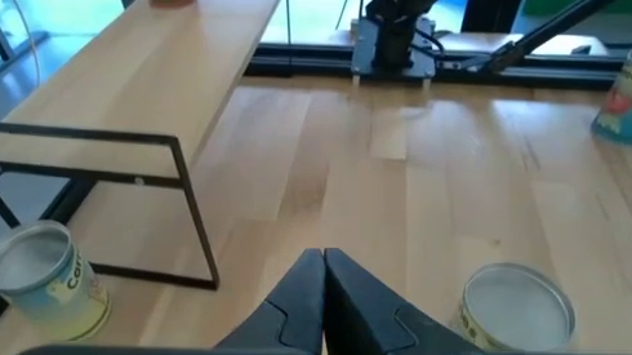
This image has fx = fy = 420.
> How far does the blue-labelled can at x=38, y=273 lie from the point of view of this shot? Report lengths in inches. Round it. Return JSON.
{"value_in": 13}
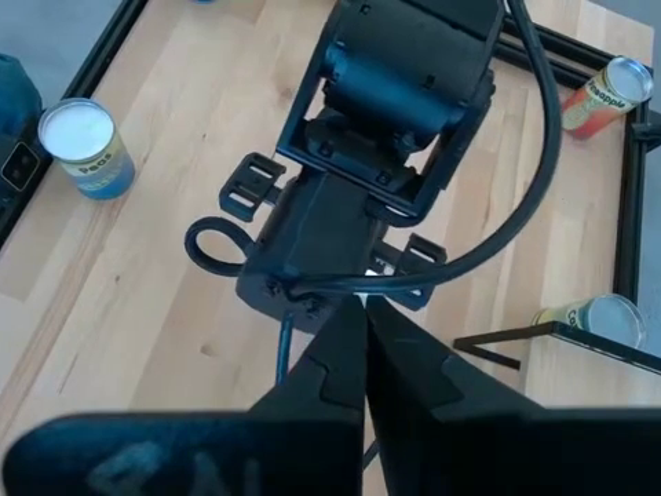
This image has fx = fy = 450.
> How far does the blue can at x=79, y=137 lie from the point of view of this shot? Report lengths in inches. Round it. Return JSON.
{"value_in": 17}
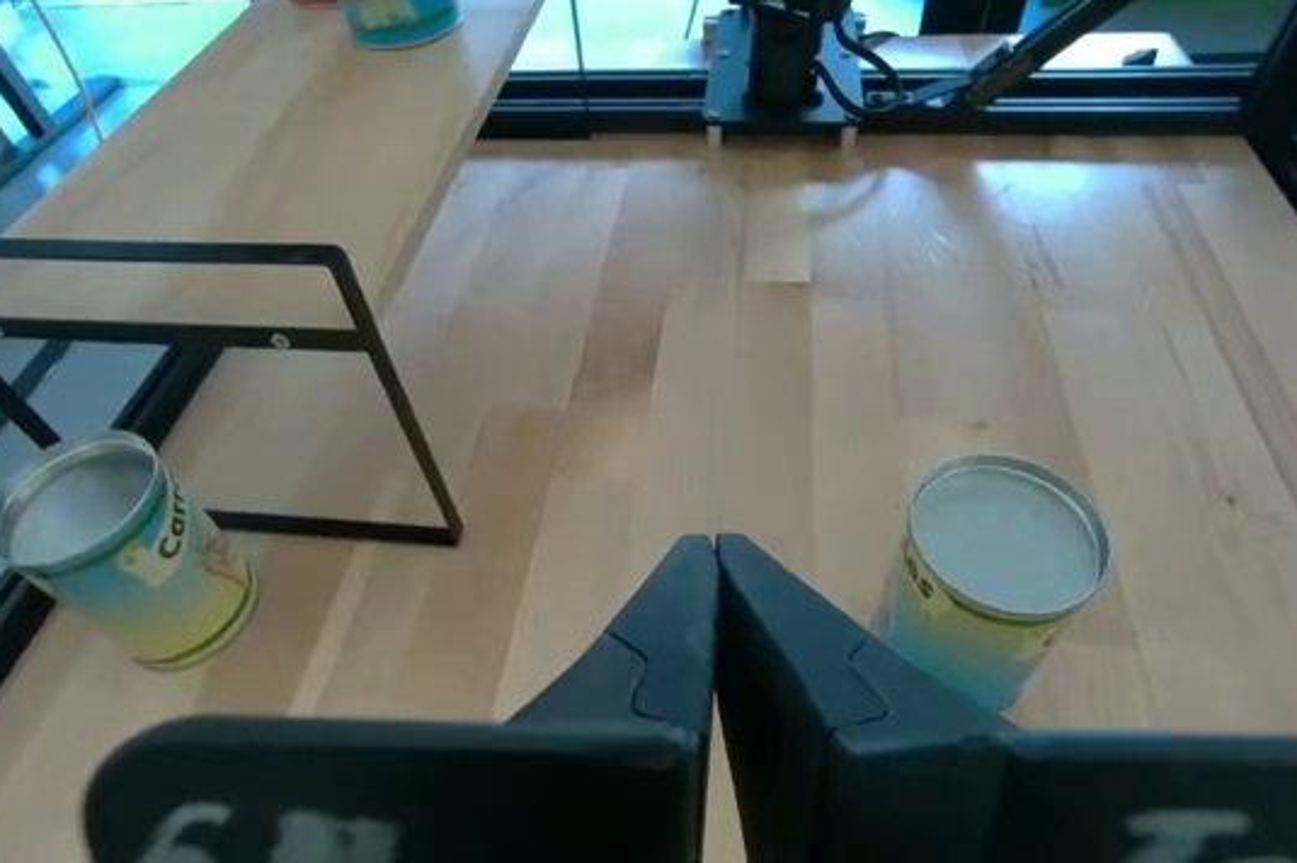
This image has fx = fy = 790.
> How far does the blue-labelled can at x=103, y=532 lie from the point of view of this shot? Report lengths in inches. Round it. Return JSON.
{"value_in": 13}
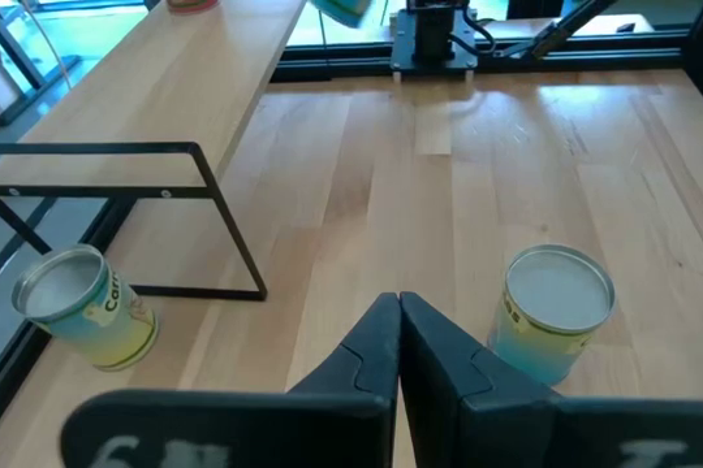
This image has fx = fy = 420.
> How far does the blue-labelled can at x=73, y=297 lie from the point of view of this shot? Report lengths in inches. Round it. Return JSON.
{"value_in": 13}
